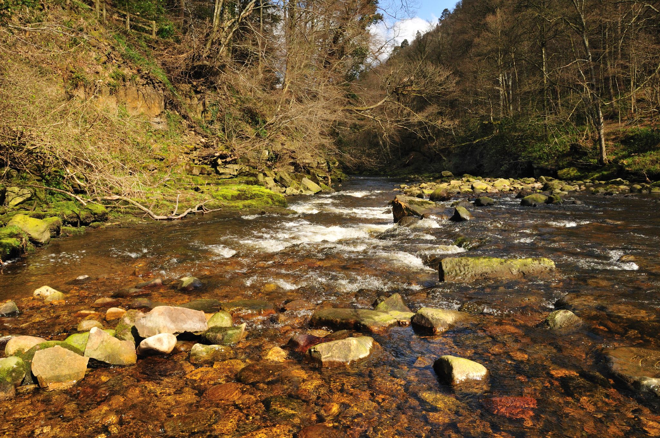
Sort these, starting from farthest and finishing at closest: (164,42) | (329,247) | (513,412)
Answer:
(164,42), (329,247), (513,412)

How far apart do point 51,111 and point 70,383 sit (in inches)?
280

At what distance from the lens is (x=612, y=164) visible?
17.6 meters

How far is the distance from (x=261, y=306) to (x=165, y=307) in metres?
1.16

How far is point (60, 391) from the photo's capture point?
8.76 feet

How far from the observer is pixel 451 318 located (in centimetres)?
386

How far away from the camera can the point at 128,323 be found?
3.48m

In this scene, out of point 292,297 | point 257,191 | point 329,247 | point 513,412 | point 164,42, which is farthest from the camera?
point 164,42

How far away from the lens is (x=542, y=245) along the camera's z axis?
697cm

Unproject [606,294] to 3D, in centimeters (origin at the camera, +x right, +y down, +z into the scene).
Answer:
(343, 93, 446)

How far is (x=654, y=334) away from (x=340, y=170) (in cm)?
2667

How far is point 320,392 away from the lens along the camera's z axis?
271 cm

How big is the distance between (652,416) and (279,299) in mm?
3600

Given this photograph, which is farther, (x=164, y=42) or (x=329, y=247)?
(x=164, y=42)

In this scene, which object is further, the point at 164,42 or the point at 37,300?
the point at 164,42

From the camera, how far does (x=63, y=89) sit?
33.3 ft

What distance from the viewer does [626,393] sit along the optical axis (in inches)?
103

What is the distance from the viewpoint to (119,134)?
9.88 meters

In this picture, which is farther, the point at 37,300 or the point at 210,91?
the point at 210,91

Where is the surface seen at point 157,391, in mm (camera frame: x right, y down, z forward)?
(-1293, 1293, 2701)

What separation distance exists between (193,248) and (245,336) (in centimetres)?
414

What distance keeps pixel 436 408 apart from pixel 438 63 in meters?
35.3

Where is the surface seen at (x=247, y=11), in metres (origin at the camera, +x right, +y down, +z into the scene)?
(-3.46, -8.73, 15.15)
